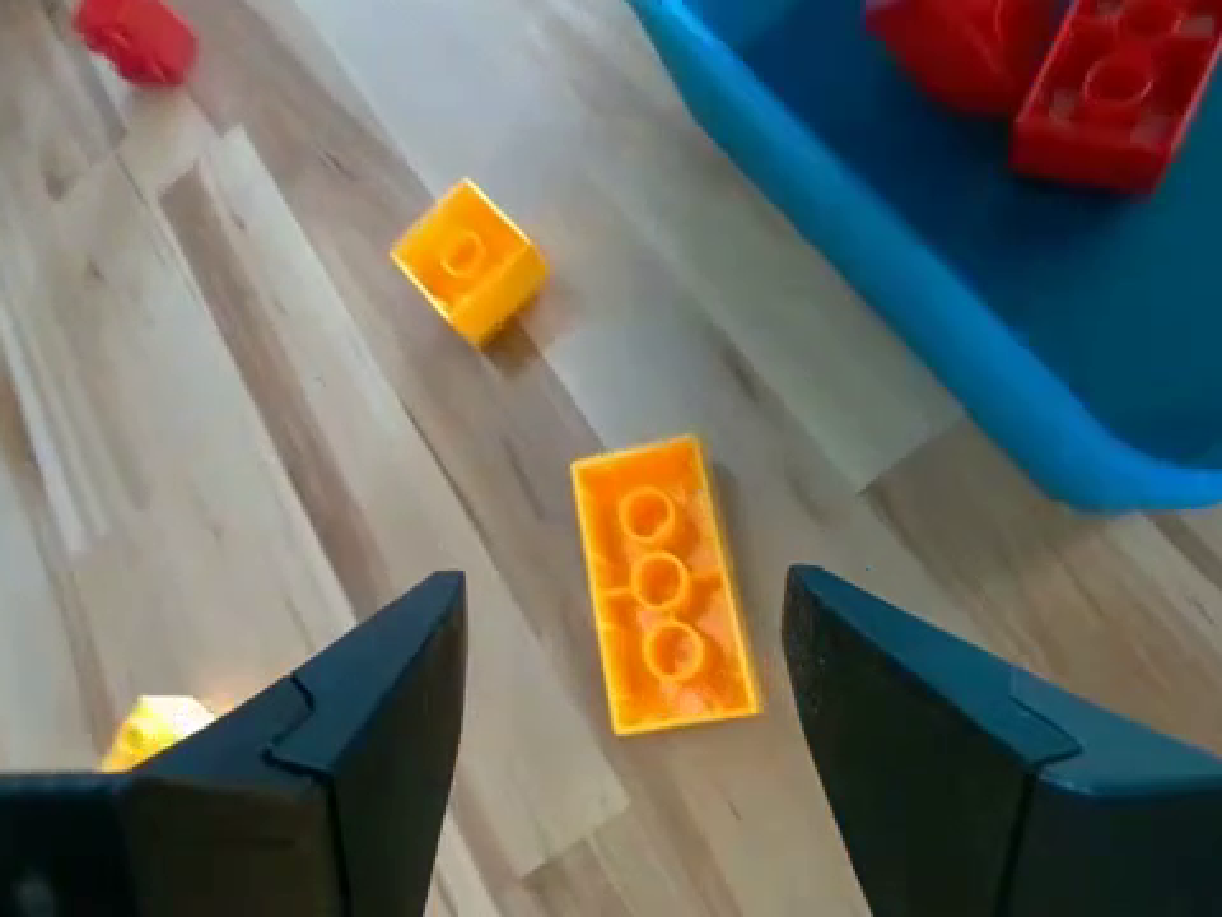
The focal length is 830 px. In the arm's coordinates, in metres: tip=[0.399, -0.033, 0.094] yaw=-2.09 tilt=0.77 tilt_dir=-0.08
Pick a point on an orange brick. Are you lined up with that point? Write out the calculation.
Orange brick: pixel (665, 615)
Where the gripper would land if it went straight down: (743, 658)
Error right in the image: about -0.017 m
Error up in the image: about 0.010 m
Image right, in the arm's axes = (cos(yaw), sin(yaw)) = (cos(-2.09), sin(-2.09)) = (-0.496, -0.868)
Image up, in the arm's axes = (-sin(yaw), cos(yaw)) = (0.868, -0.496)
Move = error right * image right + error up * image up = -0.017 * (-0.496, -0.868) + 0.010 * (0.868, -0.496) = (0.017, 0.010) m
Goal = tip + move = (0.399, -0.033) + (0.017, 0.010) = (0.416, -0.023) m
Length of the move = sqrt(0.017^2 + 0.010^2) = 0.01972 m
Lined up (within 0.02 m)? 0.01972 < 0.02, so yes
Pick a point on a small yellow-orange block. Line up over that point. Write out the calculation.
Small yellow-orange block: pixel (467, 261)
Where the gripper would land if it went straight down: (743, 658)
Error right in the image: about -0.072 m
Error up in the image: about 0.114 m
Image right, in the arm's axes = (cos(yaw), sin(yaw)) = (cos(-2.09), sin(-2.09)) = (-0.496, -0.868)
Image up, in the arm's axes = (-sin(yaw), cos(yaw)) = (0.868, -0.496)
Move = error right * image right + error up * image up = -0.072 * (-0.496, -0.868) + 0.114 * (0.868, -0.496) = (0.135, 0.006) m
Goal = tip + move = (0.399, -0.033) + (0.135, 0.006) = (0.534, -0.027) m
Length of the move = sqrt(0.135^2 + 0.006^2) = 0.135 m
Lined up already (within 0.02 m)? 0.135 >= 0.02, so no
